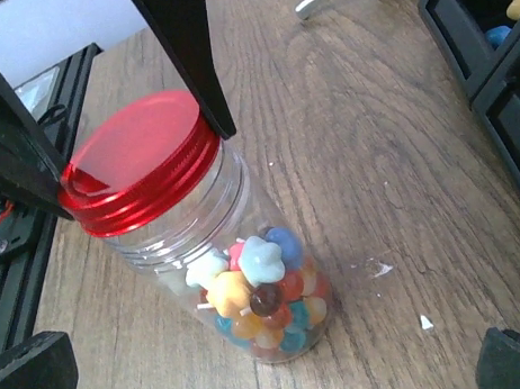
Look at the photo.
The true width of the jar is 0.05 m.
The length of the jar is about 0.14 m.
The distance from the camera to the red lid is 0.15 m.
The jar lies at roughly 0.14 m from the camera.
